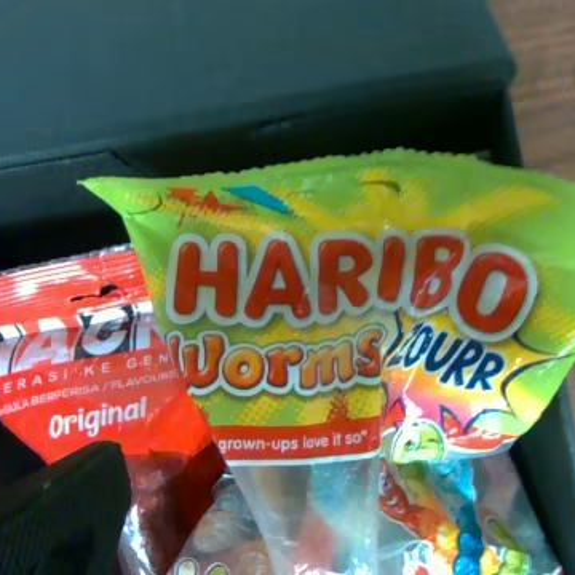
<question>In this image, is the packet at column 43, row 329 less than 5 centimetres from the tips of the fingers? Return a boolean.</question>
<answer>false</answer>
